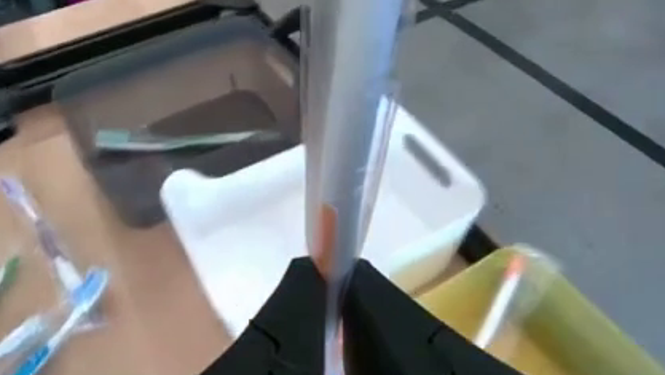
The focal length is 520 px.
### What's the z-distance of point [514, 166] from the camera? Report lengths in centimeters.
Maybe 163.8 cm.

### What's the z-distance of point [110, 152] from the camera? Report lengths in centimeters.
Maybe 48.3 cm.

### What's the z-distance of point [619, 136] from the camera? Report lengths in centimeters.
Maybe 173.4 cm.

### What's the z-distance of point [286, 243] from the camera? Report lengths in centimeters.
Maybe 42.3 cm.

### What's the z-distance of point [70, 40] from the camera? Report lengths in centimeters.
Maybe 58.5 cm.

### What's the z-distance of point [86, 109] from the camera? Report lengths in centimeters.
Maybe 51.5 cm.

